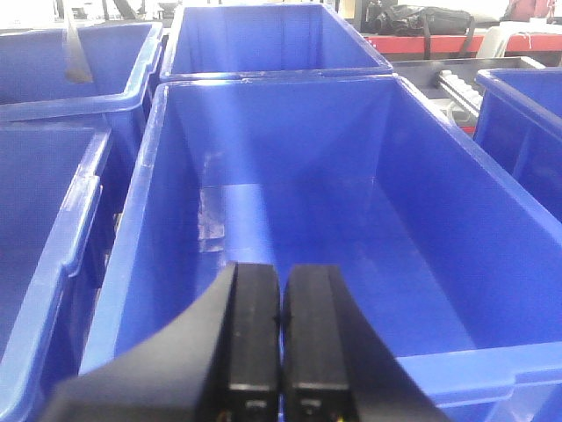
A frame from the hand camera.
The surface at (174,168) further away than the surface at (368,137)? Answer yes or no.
No

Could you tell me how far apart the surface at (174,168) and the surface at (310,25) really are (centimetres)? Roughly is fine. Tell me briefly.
approx 69 cm

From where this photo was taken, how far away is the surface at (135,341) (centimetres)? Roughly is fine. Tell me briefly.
Approximately 30 cm.

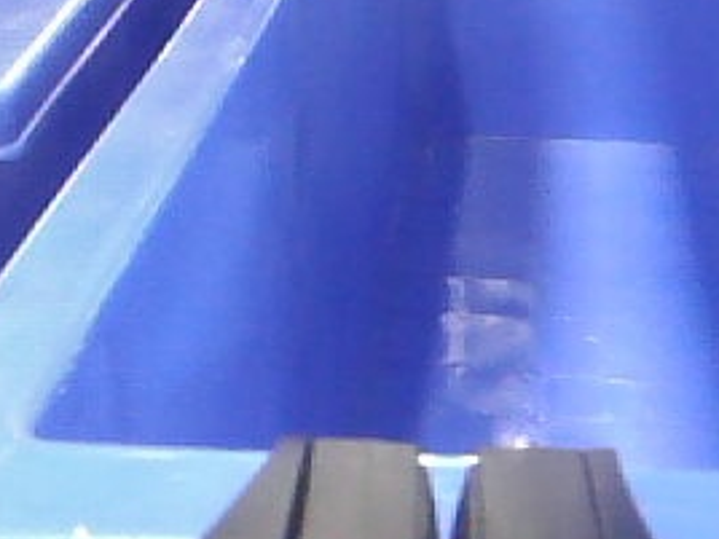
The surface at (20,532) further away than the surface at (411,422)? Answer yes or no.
No

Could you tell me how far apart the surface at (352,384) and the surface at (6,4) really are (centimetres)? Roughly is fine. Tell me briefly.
approx 17 cm

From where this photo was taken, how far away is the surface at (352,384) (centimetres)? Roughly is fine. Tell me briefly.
Approximately 42 cm.

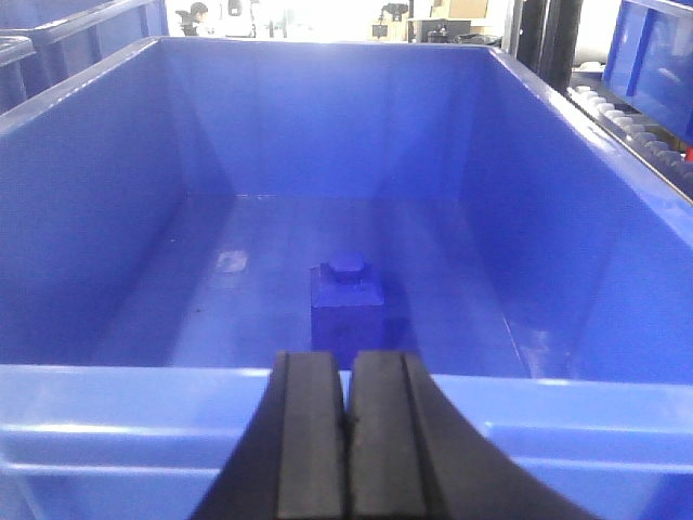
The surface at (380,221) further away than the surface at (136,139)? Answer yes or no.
Yes

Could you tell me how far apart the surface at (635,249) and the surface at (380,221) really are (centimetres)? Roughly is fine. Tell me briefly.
approx 33 cm

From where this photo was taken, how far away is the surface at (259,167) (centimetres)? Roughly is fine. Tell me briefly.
Approximately 59 cm.

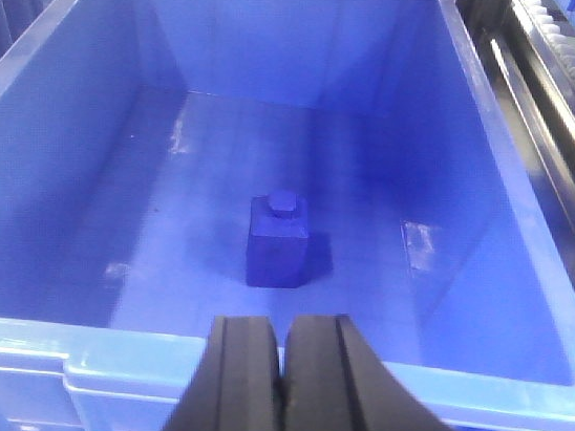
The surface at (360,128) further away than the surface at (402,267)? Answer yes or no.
Yes

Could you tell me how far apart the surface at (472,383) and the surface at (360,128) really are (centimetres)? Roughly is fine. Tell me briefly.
approx 45 cm

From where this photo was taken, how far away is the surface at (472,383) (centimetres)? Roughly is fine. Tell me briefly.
Approximately 22 cm.

